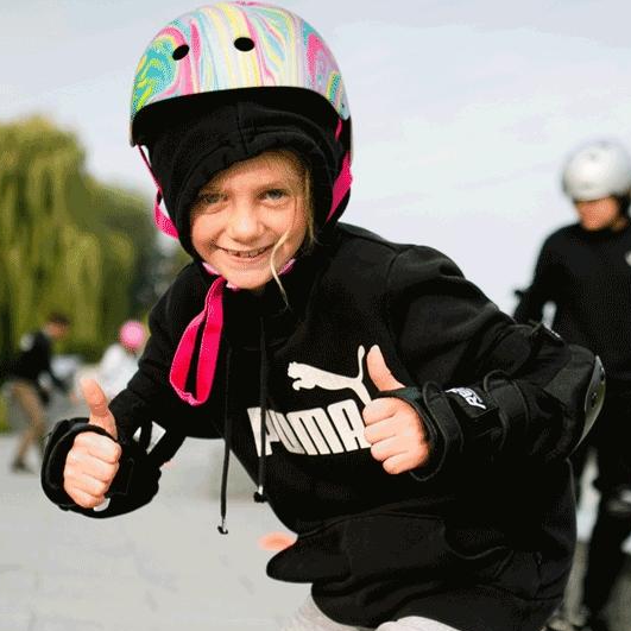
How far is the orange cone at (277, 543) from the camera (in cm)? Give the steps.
Edge pixels: (260, 547), (292, 536)
Real size ≈ 20.1 cm
Size in pixels = √((292 − 260)² + (547 − 536)²) = 34 px
Focal length ≈ 1180 px
Distance = focal length × real size / size in pixels = 1180 × 20.1 / 34 = 697.6 cm
